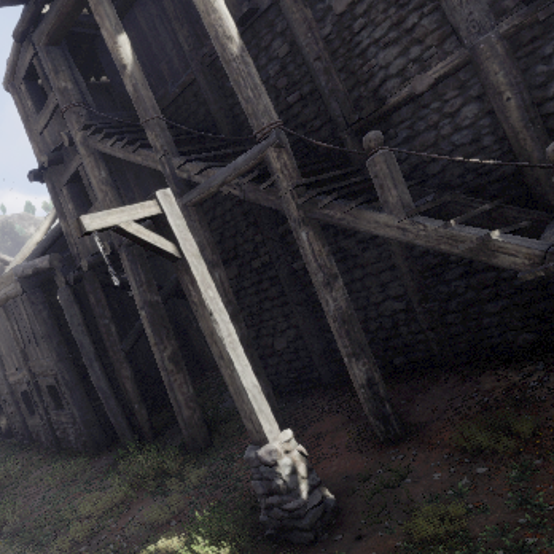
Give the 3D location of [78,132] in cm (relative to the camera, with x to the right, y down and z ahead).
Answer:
(-450, -324, 1107)

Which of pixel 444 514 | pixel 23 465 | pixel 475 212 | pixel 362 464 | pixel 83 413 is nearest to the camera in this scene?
pixel 444 514

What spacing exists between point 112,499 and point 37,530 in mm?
1547

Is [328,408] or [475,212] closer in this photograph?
[475,212]

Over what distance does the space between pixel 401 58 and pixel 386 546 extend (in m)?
7.34

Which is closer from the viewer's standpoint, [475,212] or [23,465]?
[475,212]

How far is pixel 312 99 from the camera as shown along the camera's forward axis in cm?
1008

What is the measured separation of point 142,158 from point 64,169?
11.0ft

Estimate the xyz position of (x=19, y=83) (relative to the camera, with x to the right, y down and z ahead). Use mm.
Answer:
(-6534, -4897, 12262)

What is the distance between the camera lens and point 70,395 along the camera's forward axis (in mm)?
13892

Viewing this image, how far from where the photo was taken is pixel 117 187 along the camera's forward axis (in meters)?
11.3

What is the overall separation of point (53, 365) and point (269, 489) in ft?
32.6

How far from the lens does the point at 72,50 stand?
43.6 feet

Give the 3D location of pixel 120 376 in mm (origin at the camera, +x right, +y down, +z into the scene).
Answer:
(-4119, 2602, 12703)

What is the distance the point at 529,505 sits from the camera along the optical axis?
564 centimetres

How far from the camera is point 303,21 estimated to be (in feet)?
31.8

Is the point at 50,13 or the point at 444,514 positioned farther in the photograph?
the point at 50,13

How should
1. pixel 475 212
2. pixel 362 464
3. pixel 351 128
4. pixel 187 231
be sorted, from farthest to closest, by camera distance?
pixel 351 128, pixel 362 464, pixel 475 212, pixel 187 231

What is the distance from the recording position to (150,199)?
654cm

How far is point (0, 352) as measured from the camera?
1706 cm

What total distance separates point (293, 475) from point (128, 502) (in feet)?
14.9

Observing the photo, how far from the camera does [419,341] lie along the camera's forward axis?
1003 centimetres

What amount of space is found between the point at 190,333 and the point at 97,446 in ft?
16.6
